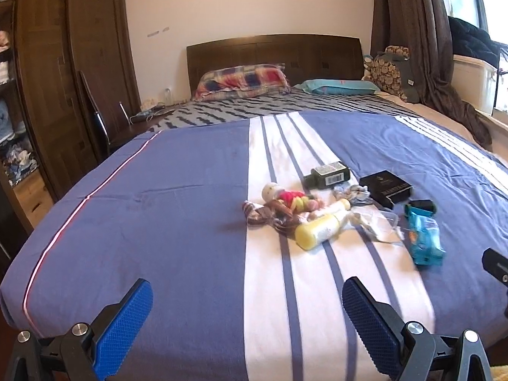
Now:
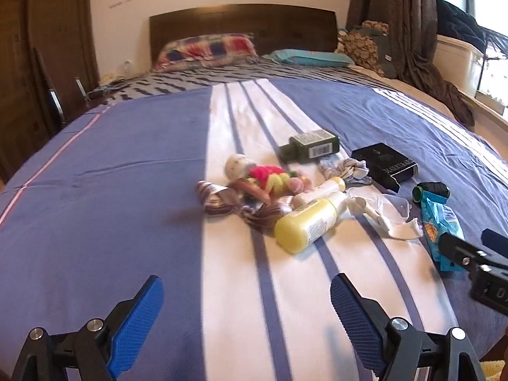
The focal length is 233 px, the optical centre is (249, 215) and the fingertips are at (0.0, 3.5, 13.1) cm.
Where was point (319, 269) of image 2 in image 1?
[323, 260]
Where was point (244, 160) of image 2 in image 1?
[276, 187]
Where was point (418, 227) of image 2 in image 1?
[400, 233]
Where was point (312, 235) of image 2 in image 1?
[320, 237]
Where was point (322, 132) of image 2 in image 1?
[336, 164]
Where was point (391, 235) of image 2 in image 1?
[379, 239]
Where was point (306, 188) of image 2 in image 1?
[320, 206]
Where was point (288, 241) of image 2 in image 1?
[303, 242]
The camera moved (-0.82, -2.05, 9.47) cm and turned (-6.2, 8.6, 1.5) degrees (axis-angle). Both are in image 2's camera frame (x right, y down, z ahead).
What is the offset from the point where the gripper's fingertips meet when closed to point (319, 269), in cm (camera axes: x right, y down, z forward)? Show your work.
In image 1: (323, 260)
Lens distortion: small
With the camera's turn undone = (323, 260) rotated by (6.2, -8.6, -1.5) degrees = (286, 232)
Parallax in y = 232 - 269 = -37 px
Pixels from centre = 232 - 215 = 17 px
Depth = (focal length · move down - pixels from centre · move ahead) / parallax = (233 · (-2.05) - 17 · 9.47) / (-37) = (-477.65 - 160.99) / (-37) = -638.64 / (-37) = 17.3 cm
Right of the camera ≈ 5.4 cm
Down from the camera ≈ 4.3 cm
From the fingertips = (right, down, depth) - fingertips = (5.4, 4.3, 17.3) - (0.0, 3.5, 13.1) = (5.4, 0.8, 4.2) cm
Between the fingers? no
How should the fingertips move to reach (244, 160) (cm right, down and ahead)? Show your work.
In image 1: (276, 187)
Lens distortion: small
With the camera's turn undone = (276, 187) rotated by (6.2, -8.6, -1.5) degrees = (240, 161)
Parallax in x = 240 - 244 = -4 px, too small to triangulate
Depth ≈ 24.3 cm
Right of the camera = (x - centre x) · depth / focal length = (244 - 249) · 24.3 / 233 = -0.5 cm
Down from the camera = (y - centre y) · depth / focal length = (160 - 215) · 24.3 / 233 = -5.7 cm
From the fingertips = (right, down, depth) - fingertips = (-0.5, -5.7, 24.3) - (0.0, 3.5, 13.1) = (-0.5, -9.2, 11.2) cm
Between the fingers? no
